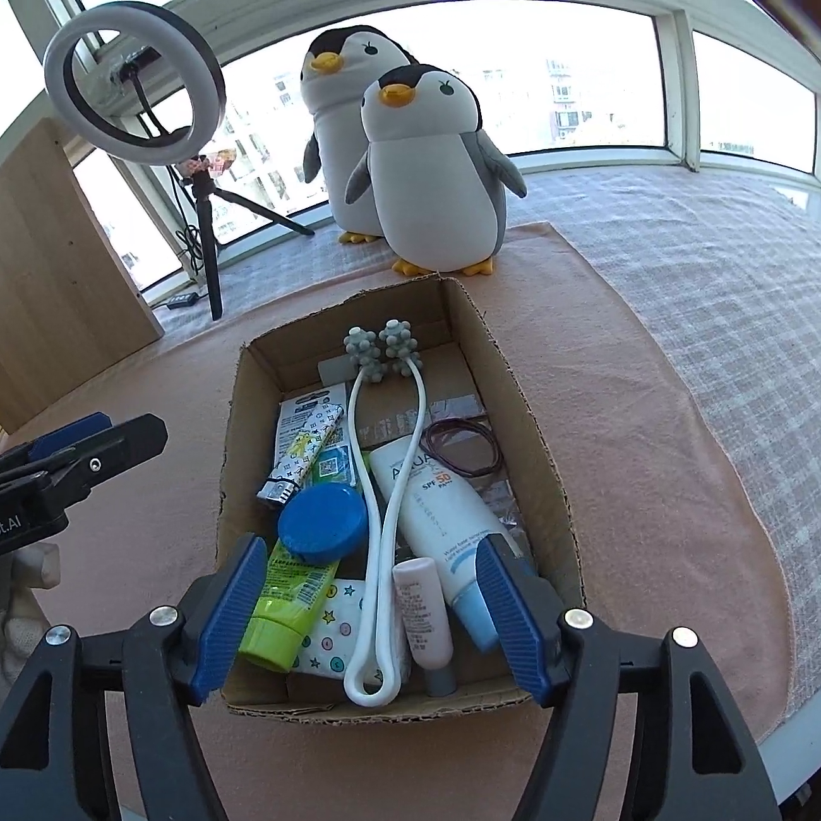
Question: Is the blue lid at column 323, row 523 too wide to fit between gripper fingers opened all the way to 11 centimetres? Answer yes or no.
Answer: No.

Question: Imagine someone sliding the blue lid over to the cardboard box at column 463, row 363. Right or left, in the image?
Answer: Right.

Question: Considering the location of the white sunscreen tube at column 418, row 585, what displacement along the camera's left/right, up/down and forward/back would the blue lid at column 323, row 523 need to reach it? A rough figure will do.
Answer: 5 centimetres to the right, 2 centimetres down, 3 centimetres back.

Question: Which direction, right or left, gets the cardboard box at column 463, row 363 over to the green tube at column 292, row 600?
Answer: Left.

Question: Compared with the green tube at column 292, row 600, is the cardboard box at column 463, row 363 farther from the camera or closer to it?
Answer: Farther.

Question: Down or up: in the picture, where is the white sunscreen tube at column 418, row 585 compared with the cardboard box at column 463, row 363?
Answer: Down.

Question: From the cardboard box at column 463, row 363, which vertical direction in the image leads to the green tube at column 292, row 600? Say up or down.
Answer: Down.

